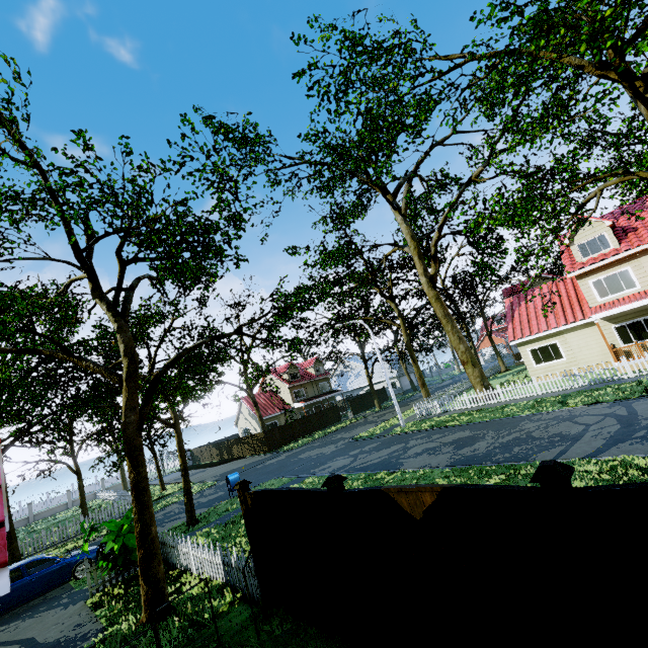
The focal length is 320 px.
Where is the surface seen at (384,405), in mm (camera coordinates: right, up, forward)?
(8164, -11045, 43906)

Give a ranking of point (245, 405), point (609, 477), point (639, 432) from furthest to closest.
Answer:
1. point (245, 405)
2. point (639, 432)
3. point (609, 477)

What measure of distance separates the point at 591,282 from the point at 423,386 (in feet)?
54.4

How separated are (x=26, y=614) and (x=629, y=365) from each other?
1127 inches

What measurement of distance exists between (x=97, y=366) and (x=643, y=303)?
24.7 meters

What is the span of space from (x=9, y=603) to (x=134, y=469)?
974 centimetres

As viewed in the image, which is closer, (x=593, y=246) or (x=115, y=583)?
(x=115, y=583)

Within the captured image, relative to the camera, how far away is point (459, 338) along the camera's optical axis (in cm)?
2411

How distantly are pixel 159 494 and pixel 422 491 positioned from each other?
3029 cm

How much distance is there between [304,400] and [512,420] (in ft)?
103

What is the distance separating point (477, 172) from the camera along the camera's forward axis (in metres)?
22.2

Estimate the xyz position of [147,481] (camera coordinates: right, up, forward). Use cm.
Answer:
(-437, -389, 801)

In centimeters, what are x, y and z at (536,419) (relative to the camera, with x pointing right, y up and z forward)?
(986, -445, 1506)

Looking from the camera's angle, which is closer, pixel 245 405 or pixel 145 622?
pixel 145 622

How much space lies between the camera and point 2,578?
262 centimetres

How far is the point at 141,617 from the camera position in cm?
770

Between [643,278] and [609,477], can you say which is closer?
[609,477]

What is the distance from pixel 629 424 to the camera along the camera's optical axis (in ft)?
36.0

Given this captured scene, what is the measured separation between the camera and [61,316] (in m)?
10.4

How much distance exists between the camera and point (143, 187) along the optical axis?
7.83m

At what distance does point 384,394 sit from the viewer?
4947 centimetres

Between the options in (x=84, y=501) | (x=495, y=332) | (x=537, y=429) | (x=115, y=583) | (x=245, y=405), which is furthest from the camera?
(x=495, y=332)

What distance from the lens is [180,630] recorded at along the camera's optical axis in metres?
6.75
